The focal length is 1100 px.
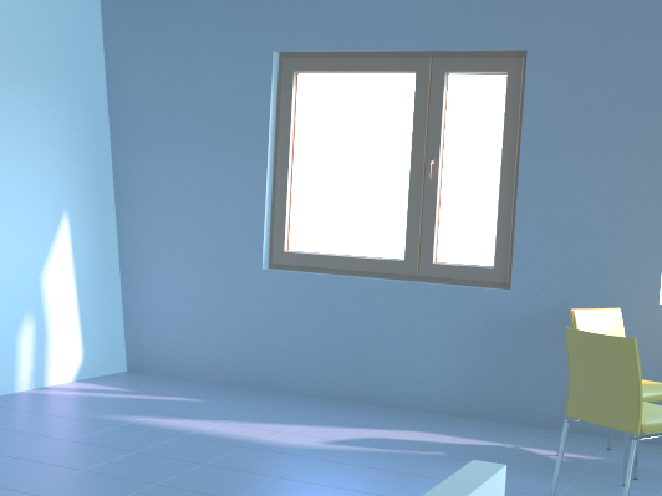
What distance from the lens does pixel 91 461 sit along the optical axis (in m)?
4.57

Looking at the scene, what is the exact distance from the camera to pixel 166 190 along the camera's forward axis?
671cm

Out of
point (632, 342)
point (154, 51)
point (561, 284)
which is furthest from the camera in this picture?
point (154, 51)

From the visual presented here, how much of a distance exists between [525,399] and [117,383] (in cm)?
235

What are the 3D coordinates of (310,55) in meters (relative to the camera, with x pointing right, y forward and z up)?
(-0.12, 6.39, 1.11)

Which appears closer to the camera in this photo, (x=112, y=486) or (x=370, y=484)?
(x=112, y=486)

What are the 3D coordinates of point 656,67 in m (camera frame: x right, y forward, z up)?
(1.61, 5.57, 0.89)

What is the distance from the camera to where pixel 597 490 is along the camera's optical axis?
4.62 m

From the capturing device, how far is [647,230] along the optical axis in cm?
560

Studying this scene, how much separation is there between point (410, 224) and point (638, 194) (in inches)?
48.8

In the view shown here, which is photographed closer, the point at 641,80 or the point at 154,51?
the point at 641,80

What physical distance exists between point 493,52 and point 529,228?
0.96 meters

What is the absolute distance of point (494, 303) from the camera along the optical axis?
5917 mm

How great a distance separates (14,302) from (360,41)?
238 cm

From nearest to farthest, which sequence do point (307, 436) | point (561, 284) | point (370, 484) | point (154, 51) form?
point (370, 484) → point (307, 436) → point (561, 284) → point (154, 51)

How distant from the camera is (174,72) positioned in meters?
6.66

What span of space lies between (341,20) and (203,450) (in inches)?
104

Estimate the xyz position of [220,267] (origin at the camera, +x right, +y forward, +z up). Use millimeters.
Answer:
(-658, 6571, -120)

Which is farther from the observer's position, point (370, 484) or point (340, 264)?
point (340, 264)

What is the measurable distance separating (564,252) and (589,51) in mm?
1032

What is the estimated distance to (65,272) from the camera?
635 cm

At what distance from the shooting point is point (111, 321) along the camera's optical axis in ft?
22.1

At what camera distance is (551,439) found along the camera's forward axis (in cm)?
558
